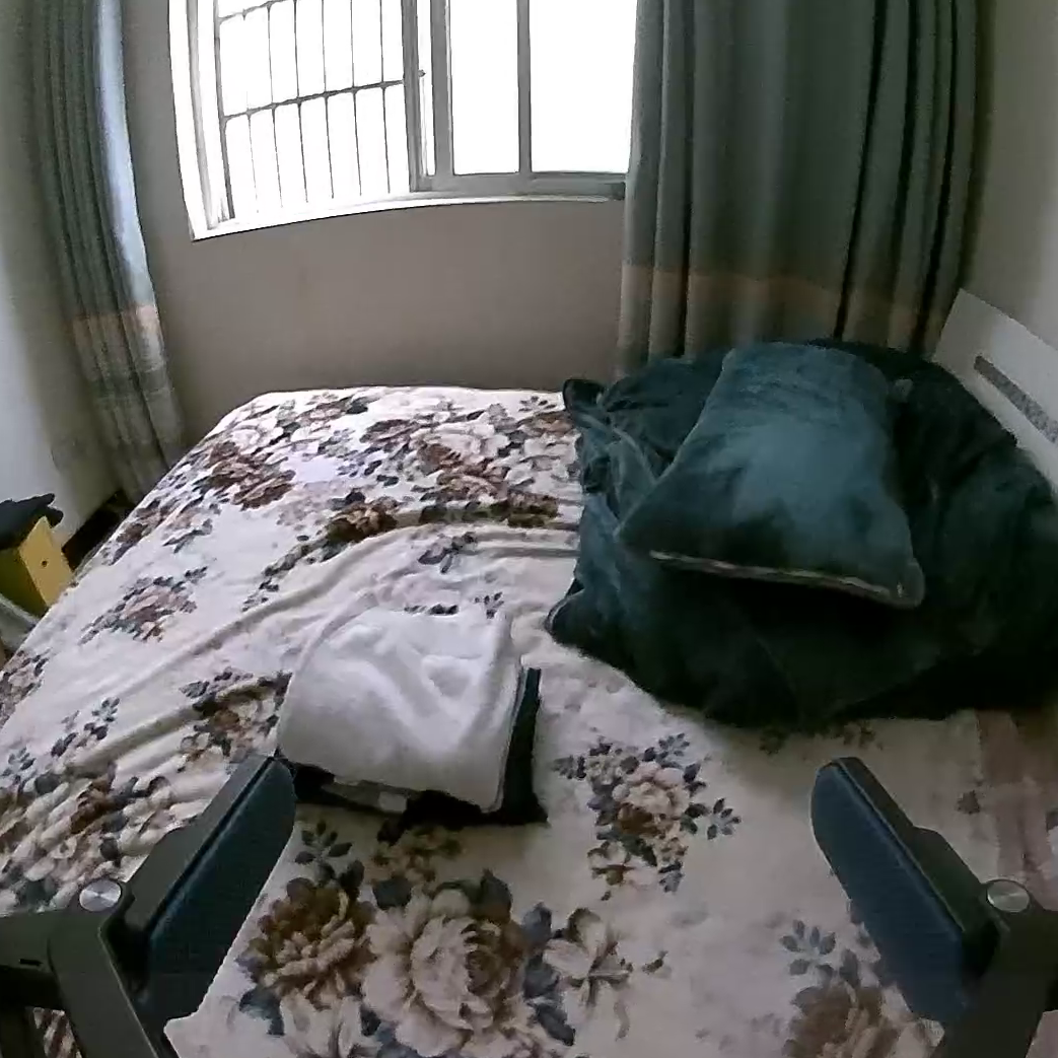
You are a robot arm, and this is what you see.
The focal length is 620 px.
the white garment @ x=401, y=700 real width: 263 mm
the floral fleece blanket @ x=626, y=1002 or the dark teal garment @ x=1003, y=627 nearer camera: the floral fleece blanket
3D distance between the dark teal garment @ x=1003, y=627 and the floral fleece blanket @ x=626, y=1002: 711 mm
